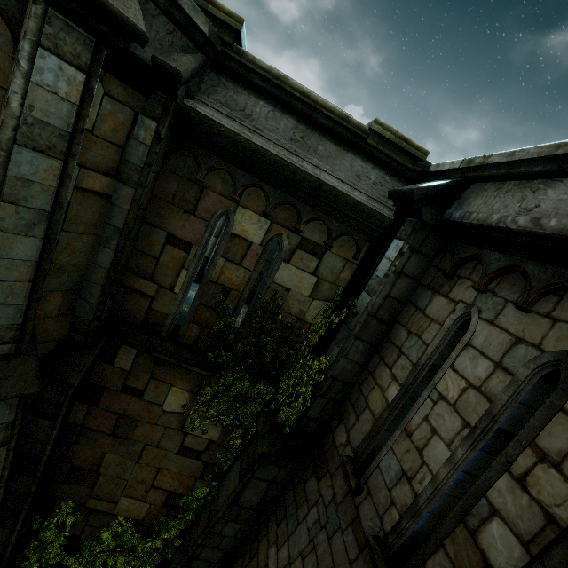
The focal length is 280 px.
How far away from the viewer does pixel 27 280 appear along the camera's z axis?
11.1 feet

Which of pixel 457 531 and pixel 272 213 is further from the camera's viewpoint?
pixel 272 213

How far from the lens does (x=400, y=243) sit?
4090mm

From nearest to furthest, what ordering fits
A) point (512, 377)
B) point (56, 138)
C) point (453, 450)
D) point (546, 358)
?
point (546, 358), point (512, 377), point (453, 450), point (56, 138)

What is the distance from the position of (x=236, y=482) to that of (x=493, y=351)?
4.66 metres

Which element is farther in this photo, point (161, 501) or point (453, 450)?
point (161, 501)

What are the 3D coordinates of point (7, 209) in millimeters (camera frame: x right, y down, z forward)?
(-2854, -765, 2932)

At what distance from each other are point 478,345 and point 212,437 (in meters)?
4.98

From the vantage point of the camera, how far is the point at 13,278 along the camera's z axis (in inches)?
129

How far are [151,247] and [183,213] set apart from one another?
0.77 m

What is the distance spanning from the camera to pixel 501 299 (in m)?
2.81

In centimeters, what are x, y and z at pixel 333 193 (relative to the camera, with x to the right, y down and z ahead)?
(74, -137, 426)

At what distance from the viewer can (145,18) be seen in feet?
9.84

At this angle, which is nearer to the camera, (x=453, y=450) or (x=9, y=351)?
(x=453, y=450)

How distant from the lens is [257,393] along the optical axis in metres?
5.29

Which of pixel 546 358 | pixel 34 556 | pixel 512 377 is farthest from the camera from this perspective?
pixel 34 556

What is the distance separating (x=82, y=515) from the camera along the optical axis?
18.1 feet

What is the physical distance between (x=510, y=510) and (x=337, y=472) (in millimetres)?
2337

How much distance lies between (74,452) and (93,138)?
5.48 metres

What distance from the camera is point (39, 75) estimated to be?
2621 mm

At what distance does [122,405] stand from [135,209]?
3.62 metres

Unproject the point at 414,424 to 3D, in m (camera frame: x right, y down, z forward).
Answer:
(1.44, 1.56, 3.15)

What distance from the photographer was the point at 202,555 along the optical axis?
5285mm
